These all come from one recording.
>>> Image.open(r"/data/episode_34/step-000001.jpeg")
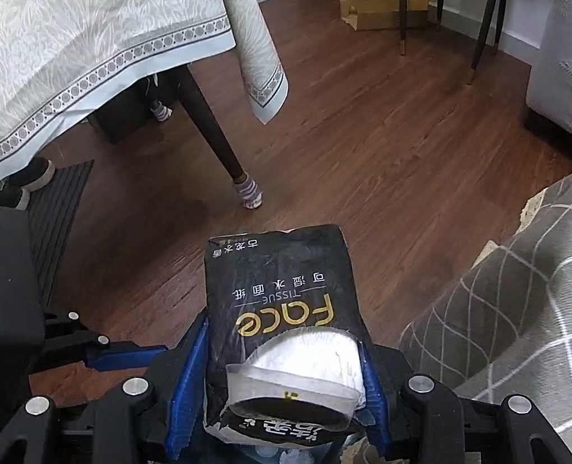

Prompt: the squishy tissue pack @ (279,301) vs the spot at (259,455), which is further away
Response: The spot at (259,455) is more distant.

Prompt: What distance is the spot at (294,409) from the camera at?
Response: Roughly 85 mm.

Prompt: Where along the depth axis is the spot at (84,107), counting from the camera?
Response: Maybe 354 mm.

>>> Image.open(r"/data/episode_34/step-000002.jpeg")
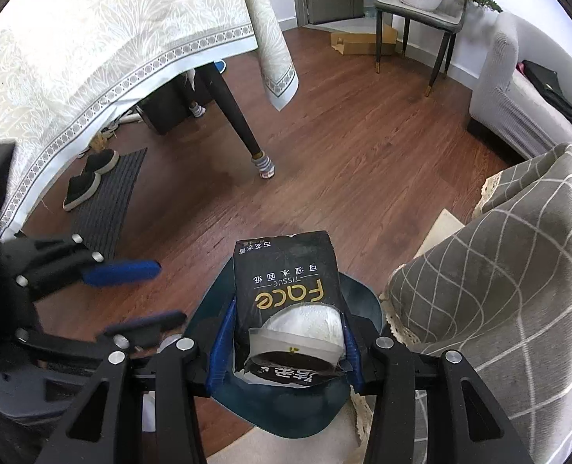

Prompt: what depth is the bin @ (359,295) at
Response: 294 mm or so.

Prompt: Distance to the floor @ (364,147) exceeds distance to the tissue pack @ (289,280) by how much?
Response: Something like 657 mm.

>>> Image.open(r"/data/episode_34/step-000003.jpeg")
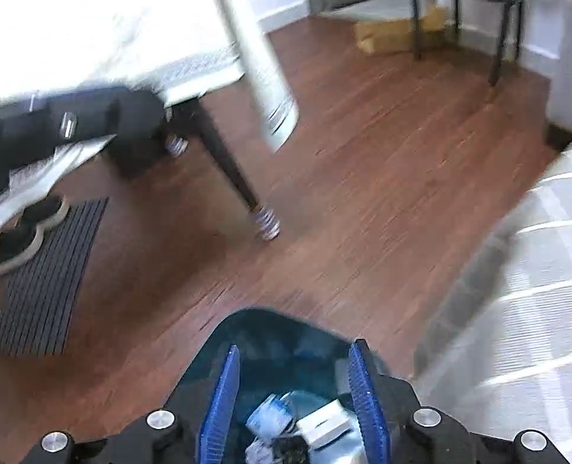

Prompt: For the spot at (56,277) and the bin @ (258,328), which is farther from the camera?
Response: My answer is the spot at (56,277).

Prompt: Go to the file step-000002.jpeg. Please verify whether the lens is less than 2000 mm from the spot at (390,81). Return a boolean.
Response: true

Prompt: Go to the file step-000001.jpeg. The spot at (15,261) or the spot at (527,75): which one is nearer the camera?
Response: The spot at (15,261), I think.

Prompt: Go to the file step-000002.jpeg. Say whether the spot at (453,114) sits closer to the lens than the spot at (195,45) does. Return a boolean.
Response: false

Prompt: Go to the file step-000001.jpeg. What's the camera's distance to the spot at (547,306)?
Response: Close to 115 mm.

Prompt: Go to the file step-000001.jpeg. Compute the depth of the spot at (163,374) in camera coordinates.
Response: 83 mm, roughly.

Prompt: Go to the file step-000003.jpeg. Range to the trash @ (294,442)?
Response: Approximately 515 mm.

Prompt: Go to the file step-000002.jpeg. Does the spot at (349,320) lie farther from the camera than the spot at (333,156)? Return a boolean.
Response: false

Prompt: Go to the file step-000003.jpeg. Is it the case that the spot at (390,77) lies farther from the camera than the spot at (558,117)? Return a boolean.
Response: true

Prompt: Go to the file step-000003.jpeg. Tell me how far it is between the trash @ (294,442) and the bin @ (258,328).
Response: Somewhere around 231 mm.

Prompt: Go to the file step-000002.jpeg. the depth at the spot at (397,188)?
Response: It's roughly 674 mm from the lens.

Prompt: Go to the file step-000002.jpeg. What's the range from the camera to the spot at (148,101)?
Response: I'd estimate 749 mm.

